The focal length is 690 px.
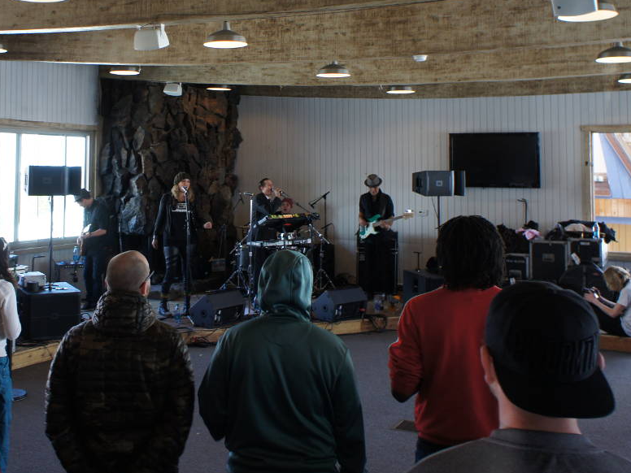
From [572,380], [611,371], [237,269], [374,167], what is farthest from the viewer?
[374,167]

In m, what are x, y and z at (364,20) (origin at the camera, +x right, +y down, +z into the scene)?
(0.48, -2.12, 6.79)

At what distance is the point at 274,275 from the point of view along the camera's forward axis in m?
2.31

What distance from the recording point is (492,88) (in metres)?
10.6

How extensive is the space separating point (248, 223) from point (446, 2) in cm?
610

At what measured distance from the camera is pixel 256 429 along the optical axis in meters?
2.18

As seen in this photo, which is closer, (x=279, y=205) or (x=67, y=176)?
(x=67, y=176)

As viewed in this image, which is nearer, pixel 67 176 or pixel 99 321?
pixel 99 321

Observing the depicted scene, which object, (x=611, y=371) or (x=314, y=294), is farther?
(x=314, y=294)

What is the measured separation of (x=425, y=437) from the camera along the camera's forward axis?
91.5 inches

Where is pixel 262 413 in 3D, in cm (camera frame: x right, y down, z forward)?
(-17, 56, 220)

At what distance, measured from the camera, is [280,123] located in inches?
464

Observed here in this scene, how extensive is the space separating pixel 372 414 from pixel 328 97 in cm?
716

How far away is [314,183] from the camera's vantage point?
11689 mm

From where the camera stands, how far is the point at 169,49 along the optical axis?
7.54 meters

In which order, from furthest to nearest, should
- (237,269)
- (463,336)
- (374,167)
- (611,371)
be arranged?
(374,167), (237,269), (611,371), (463,336)

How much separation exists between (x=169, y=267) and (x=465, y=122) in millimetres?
5245

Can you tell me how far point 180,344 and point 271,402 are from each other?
422mm

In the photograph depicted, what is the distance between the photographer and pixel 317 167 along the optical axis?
11.7 m

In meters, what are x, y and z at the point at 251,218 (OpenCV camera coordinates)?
(-0.81, -0.23, 8.77)

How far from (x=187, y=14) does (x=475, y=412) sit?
413cm

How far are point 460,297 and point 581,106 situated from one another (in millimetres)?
8839

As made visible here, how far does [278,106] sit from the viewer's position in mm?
11765
